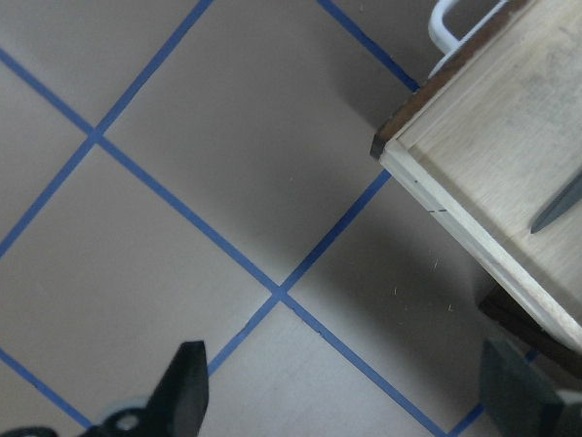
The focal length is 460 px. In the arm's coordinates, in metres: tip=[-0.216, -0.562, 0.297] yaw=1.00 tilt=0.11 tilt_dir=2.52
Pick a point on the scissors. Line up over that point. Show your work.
Scissors: at (555, 209)
Going straight down, the gripper lands at: (328, 241)
Gap right in the image ~ 0.158 m
Gap up in the image ~ 0.037 m
Image right, in the arm's axes = (cos(yaw), sin(yaw)) = (cos(1.00), sin(1.00)) = (0.540, 0.841)
Image up, in the arm's axes = (-sin(yaw), cos(yaw)) = (-0.841, 0.540)
Move = gap right * image right + gap up * image up = 0.158 * (0.540, 0.841) + 0.037 * (-0.841, 0.540) = (0.054, 0.153) m
Goal = tip + move = (-0.216, -0.562) + (0.054, 0.153) = (-0.162, -0.409) m
Distance to move = sqrt(0.054**2 + 0.153**2) = 0.162 m
Lined up before moving (within 0.02 m)? 0.162 >= 0.02, so no
